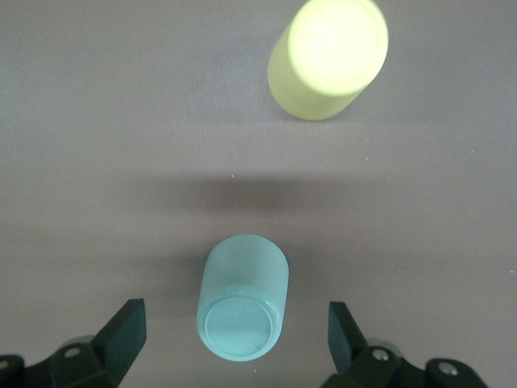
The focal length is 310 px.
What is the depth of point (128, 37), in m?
0.250
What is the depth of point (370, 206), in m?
0.271
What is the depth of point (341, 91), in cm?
17.9
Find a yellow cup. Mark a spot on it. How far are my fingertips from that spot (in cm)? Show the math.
Where the fingertips would meet: at (239, 309), depth ~ 16.4 cm
Yellow cup: at (329, 54), depth ~ 17.2 cm
Forward = object depth - fingertip depth = 17.2 - 16.4 = 0.8 cm
Right of the fingertips ~ 4.9 cm
Down from the fingertips ~ -13.8 cm
Total distance = sqrt(forward**2 + right**2 + down**2) = sqrt(0.8**2 + 4.9**2 + (-13.8)**2) = 14.7 cm
